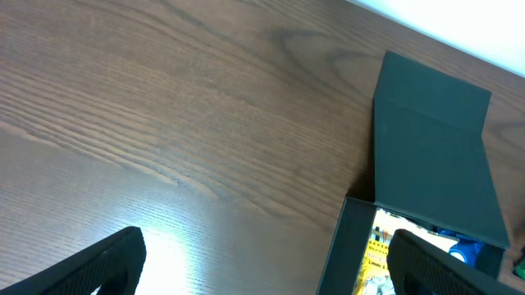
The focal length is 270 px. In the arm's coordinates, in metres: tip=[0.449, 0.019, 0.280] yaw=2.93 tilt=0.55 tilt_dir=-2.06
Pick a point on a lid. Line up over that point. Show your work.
Lid: pixel (435, 187)
Spot straight below the gripper: (230, 185)
Error right in the image ≈ 0.276 m
Error up in the image ≈ 0.002 m
Image right, in the arm's axes = (cos(yaw), sin(yaw)) = (cos(2.93), sin(2.93)) = (-0.978, 0.210)
Image up, in the arm's axes = (-sin(yaw), cos(yaw)) = (-0.210, -0.978)
Move = error right × image right + error up × image up = 0.276 × (-0.978, 0.210) + 0.002 × (-0.210, -0.978) = (-0.270, 0.056) m
Goal = tip + move = (0.449, 0.019) + (-0.270, 0.056) = (0.179, 0.075) m
Distance to move = √((-0.270)² + 0.056²) = 0.276 m
Lined up to begin with (within 0.02 m)? 0.276 ≥ 0.02, so no
